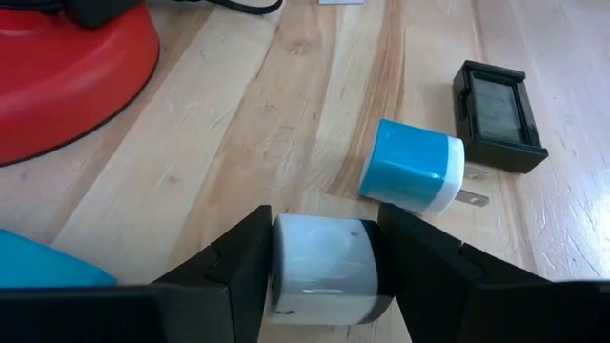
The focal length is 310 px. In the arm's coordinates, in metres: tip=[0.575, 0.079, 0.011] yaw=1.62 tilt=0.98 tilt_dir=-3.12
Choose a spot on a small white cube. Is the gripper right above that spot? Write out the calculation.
Small white cube: pixel (319, 262)
Spot straight below the gripper: (334, 222)
Offset right in the image ≈ -0.006 m
Offset up in the image ≈ -0.019 m
Image right, in the arm's axes = (cos(yaw), sin(yaw)) = (cos(1.62), sin(1.62)) = (-0.049, 0.999)
Image up, in the arm's axes = (-sin(yaw), cos(yaw)) = (-0.999, -0.049)
Move = offset right × image right + offset up × image up = -0.006 × (-0.049, 0.999) + (-0.019) × (-0.999, -0.049) = (0.019, -0.005) m
Target = tip + move = (0.575, 0.079) + (0.019, -0.005) = (0.594, 0.074) m
Distance to move = √(0.019² + (-0.005)²) = 0.01965 m
Lined up (within 0.02 m)? 0.01965 < 0.02, so yes
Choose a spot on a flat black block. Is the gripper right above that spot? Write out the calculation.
Flat black block: pixel (498, 114)
Spot straight below the gripper: (334, 222)
Offset right in the image ≈ 0.088 m
Offset up in the image ≈ 0.067 m
Image right, in the arm's axes = (cos(yaw), sin(yaw)) = (cos(1.62), sin(1.62)) = (-0.049, 0.999)
Image up, in the arm's axes = (-sin(yaw), cos(yaw)) = (-0.999, -0.049)
Move = offset right × image right + offset up × image up = 0.088 × (-0.049, 0.999) + 0.067 × (-0.999, -0.049) = (-0.071, 0.085) m
Target = tip + move = (0.575, 0.079) + (-0.071, 0.085) = (0.504, 0.164) m
Distance to move = √((-0.071)² + 0.085²) = 0.111 m
Lined up (within 0.02 m)? 0.111 ≥ 0.02, so no
